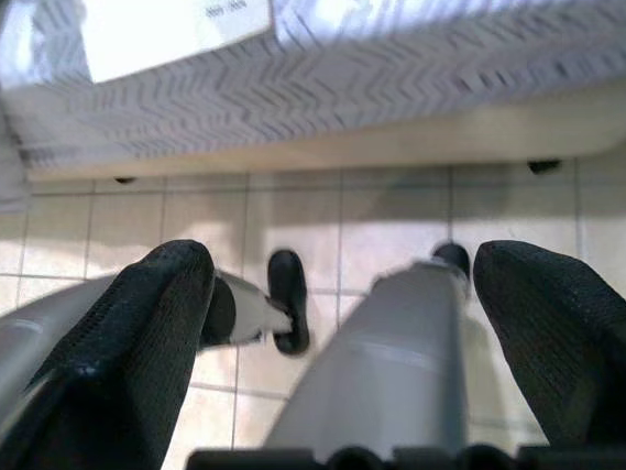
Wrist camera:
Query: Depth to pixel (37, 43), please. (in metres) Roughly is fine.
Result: 0.42 m.
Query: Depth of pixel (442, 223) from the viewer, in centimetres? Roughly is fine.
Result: 68 cm.
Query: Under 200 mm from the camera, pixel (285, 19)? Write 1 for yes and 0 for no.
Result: 0
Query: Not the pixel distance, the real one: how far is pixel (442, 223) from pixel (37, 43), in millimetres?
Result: 556 mm.
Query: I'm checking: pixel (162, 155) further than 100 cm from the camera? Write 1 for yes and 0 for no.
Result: 0
